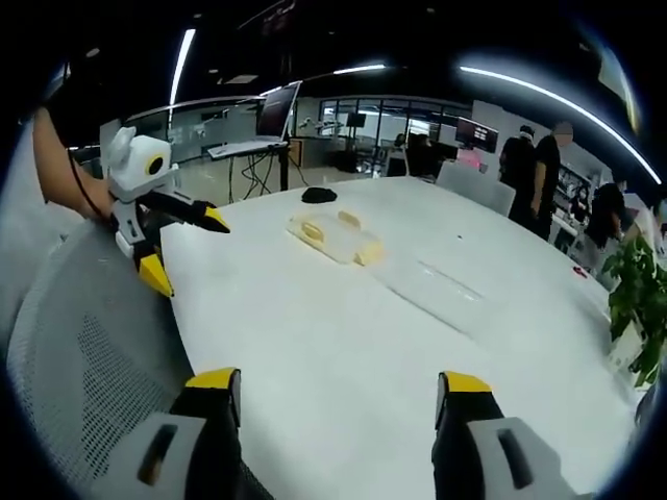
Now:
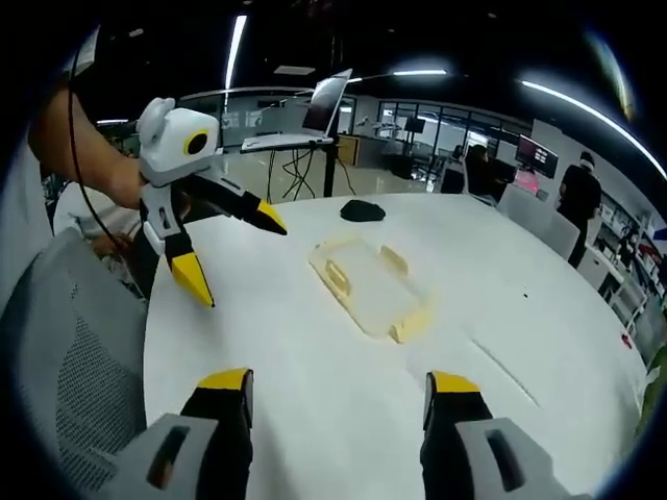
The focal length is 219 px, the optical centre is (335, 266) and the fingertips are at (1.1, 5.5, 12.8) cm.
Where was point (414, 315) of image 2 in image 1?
[371, 247]
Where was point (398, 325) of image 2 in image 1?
[361, 254]
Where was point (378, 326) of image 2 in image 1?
[346, 257]
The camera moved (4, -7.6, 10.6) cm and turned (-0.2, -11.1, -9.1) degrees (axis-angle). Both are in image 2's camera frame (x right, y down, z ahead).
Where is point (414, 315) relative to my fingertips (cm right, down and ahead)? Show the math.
In image 1: (371, 247)
Lens distortion: small
Without the rotation = (371, 247) rotated by (0.2, 11.1, 9.1) degrees = (419, 255)
Parallax in y = 255 - 315 = -60 px
Pixels from centre = 255 - 266 = -11 px
Depth = (focal length · move down - pixels from centre · move ahead) / parallax = (219 · (-7.6) - (-11) · 10.6) / (-60) = (-1664.4 - (-116.6)) / (-60) = -1547.8 / (-60) = 25.8 cm
Right of the camera ≈ 9.9 cm
Down from the camera ≈ 6.2 cm
Offset = (right, down, depth) - fingertips = (9.9, 6.2, 25.8) - (1.1, 5.5, 12.8) = (8.8, 0.7, 13.0) cm
Between the fingers? no
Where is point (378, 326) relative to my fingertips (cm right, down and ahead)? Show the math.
In image 1: (346, 257)
Lens distortion: small
Without the rotation = (346, 257) rotated by (0.2, 11.1, 9.1) degrees = (391, 261)
Parallax in y = 261 - 326 = -65 px
Pixels from centre = 261 - 266 = -5 px
Depth = (focal length · move down - pixels from centre · move ahead) / parallax = (219 · (-7.6) - (-5) · 10.6) / (-65) = (-1664.4 - (-53)) / (-65) = -1611.4 / (-65) = 24.8 cm
Right of the camera ≈ 5.1 cm
Down from the camera ≈ 7.1 cm
Offset = (right, down, depth) - fingertips = (5.1, 7.1, 24.8) - (1.1, 5.5, 12.8) = (4.0, 1.6, 12.0) cm
Between the fingers? no
